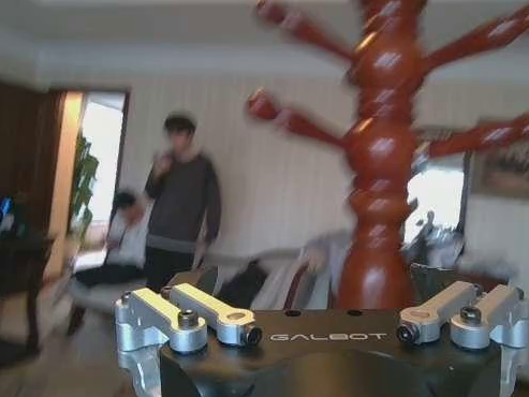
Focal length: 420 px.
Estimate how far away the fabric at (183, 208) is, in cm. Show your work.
Real span ≈ 60.1 cm
Opposite edges: (181, 162), (185, 251)
Span in pixels = √((185 - 181)² + (251 - 162)²) = 89 px
Depth = focal length × real span / span in pixels = 420 × 60.1 / 89 = 283.6 cm
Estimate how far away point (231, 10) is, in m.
2.967
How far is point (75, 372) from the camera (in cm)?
266.3
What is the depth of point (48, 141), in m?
4.241
